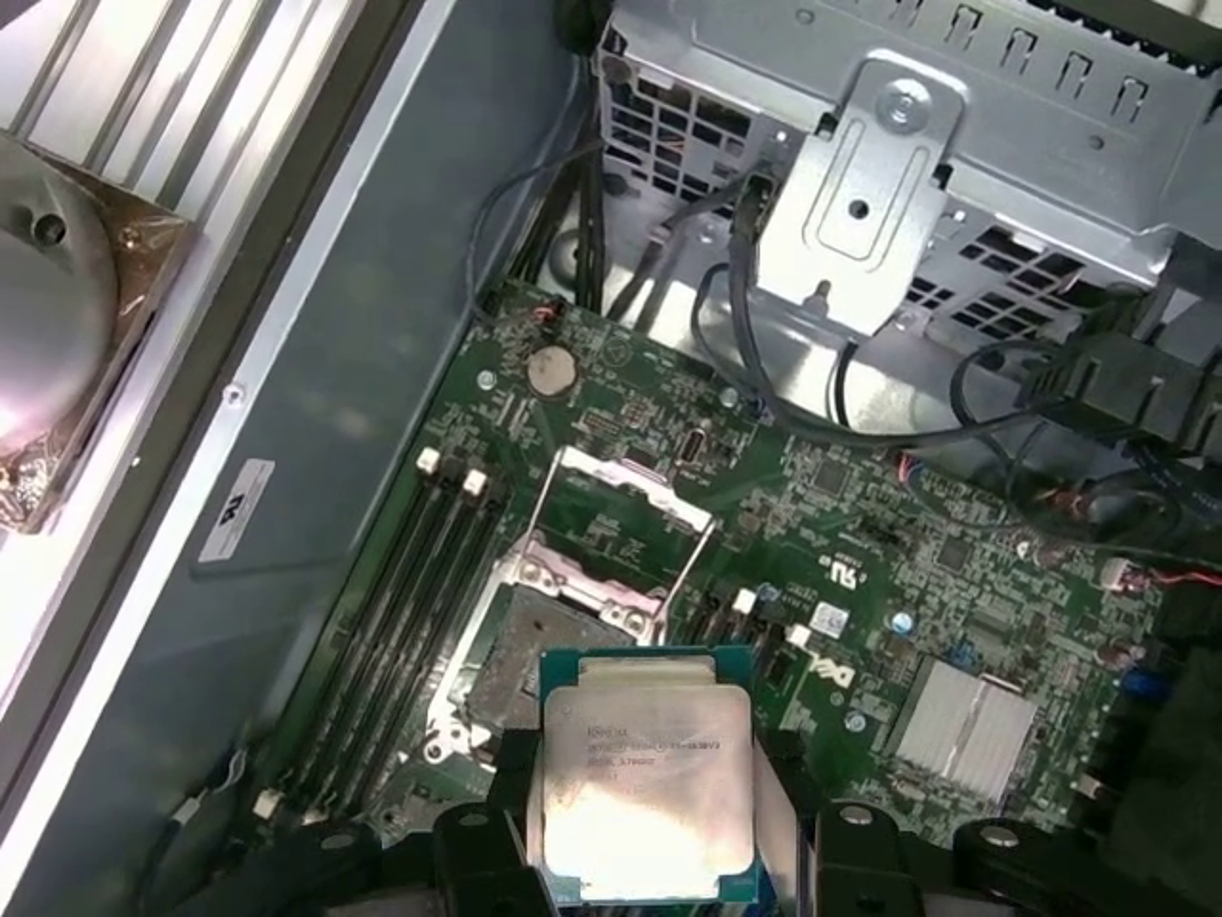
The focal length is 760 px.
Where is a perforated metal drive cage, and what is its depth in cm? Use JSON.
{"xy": [1051, 142], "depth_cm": 23.6}
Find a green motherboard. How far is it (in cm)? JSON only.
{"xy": [892, 621], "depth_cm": 29.9}
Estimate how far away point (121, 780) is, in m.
0.212
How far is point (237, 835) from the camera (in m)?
0.304
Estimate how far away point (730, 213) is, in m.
0.320
